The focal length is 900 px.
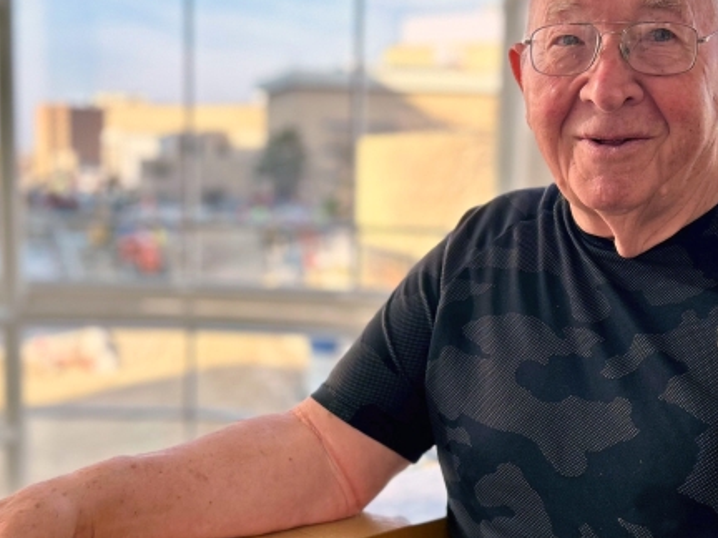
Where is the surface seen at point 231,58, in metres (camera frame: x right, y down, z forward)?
(-1.20, -1.98, 8.51)

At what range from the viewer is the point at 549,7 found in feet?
3.93

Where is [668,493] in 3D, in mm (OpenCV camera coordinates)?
(366, 266, 1071)

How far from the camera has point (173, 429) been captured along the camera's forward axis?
9.04 metres

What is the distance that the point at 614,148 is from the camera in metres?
1.17

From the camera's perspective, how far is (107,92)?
28.6ft

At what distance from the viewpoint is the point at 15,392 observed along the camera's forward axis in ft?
27.4

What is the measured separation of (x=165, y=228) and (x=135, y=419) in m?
1.96

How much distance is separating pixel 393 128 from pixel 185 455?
7421mm

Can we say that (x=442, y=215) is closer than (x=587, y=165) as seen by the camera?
No

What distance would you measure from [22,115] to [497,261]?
26.7 ft

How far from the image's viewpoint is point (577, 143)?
120 centimetres

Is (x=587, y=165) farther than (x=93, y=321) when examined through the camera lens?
No

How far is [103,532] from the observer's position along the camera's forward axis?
42.0 inches

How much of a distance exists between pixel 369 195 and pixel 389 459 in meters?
7.31

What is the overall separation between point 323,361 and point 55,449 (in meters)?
2.92

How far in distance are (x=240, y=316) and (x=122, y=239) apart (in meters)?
1.37

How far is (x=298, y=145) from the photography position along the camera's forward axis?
8571 millimetres

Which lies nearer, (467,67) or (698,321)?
(698,321)

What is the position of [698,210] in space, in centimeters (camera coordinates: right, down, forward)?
(44, -8, 118)

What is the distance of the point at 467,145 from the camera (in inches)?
329
